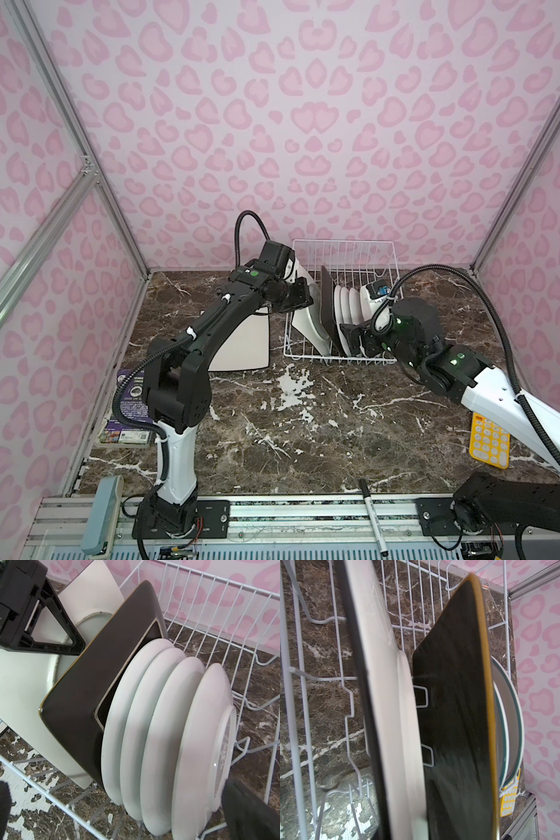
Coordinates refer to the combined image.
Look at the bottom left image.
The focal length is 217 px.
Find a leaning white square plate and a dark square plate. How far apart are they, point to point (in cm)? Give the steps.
Leaning white square plate: pixel (9, 701), depth ~ 19.4 cm
Dark square plate: pixel (75, 708), depth ~ 18.3 cm
Gap across the image ~ 6.2 cm
Depth gap = 19.4 - 18.3 = 1.1 cm
Straight-line distance = sqrt(gap across the image**2 + depth gap**2) = sqrt(6.2**2 + 1.1**2) = 6.3 cm
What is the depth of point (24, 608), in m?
0.162
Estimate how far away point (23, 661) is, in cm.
19.9
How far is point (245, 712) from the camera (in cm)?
39.3
